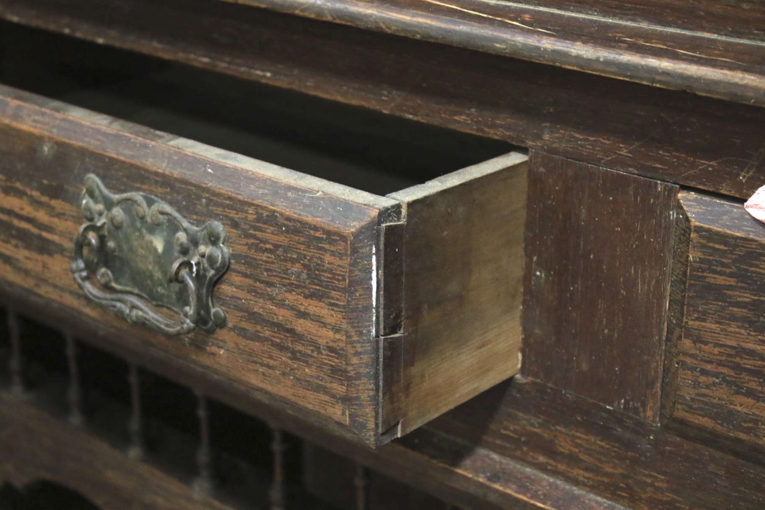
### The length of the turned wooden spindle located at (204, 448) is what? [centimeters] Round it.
Measured along its longest side, the turned wooden spindle located at (204, 448) is about 6 cm.

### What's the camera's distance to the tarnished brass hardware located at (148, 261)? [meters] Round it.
The camera is separated from the tarnished brass hardware located at (148, 261) by 0.70 m.

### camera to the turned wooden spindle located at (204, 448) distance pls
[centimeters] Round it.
The camera sees the turned wooden spindle located at (204, 448) at a depth of 92 cm.

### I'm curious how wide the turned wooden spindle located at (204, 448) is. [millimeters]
The true width of the turned wooden spindle located at (204, 448) is 8 mm.

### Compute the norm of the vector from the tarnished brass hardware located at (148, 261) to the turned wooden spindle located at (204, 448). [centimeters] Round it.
Straight-line distance, the tarnished brass hardware located at (148, 261) to the turned wooden spindle located at (204, 448): 25 cm.

